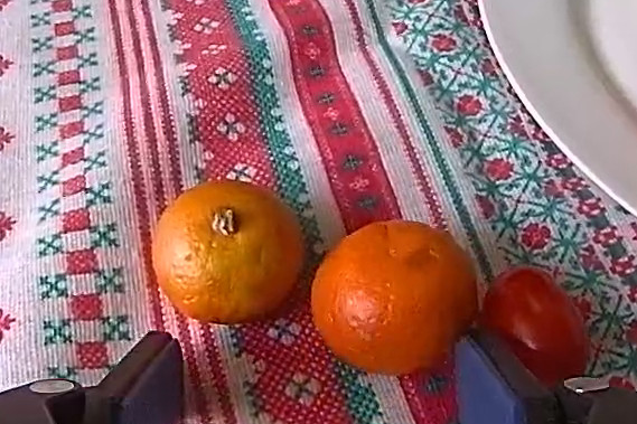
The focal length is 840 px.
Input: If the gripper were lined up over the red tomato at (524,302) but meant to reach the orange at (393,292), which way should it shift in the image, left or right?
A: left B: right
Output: A
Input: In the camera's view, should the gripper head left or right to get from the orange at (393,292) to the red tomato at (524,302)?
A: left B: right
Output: B
